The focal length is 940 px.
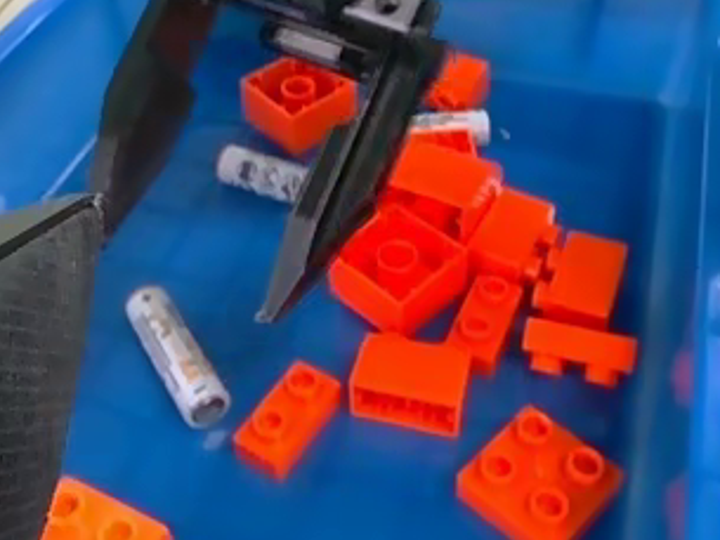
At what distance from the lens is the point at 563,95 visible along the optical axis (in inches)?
13.64

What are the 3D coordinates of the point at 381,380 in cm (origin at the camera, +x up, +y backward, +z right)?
(-2.9, -25.0, 0.5)

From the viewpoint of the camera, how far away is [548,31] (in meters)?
0.344

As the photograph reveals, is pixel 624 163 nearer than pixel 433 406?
No

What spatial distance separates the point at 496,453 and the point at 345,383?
5.0cm

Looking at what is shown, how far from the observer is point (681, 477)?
180 millimetres

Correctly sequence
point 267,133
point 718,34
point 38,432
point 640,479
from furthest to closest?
1. point 267,133
2. point 718,34
3. point 640,479
4. point 38,432

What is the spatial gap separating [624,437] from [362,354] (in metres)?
0.070

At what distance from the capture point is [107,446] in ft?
0.835

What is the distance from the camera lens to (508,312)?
26.6 cm

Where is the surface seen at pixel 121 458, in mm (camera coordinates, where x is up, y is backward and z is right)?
(-50, -252, -63)

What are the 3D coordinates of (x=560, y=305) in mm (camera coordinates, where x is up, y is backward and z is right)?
(-10, -262, 55)

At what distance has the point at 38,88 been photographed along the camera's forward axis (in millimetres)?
303

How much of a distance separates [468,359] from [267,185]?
0.097 metres

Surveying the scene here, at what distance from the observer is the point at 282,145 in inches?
12.93

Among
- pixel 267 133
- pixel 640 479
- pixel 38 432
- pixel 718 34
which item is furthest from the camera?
pixel 267 133

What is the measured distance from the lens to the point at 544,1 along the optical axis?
1.106 ft

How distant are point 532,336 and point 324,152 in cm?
7.6

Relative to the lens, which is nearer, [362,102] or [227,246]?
[362,102]

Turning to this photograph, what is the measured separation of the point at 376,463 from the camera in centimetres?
24.7

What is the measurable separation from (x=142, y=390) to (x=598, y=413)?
12.4 centimetres

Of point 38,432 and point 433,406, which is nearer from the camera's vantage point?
point 38,432

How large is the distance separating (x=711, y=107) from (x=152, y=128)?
156 millimetres
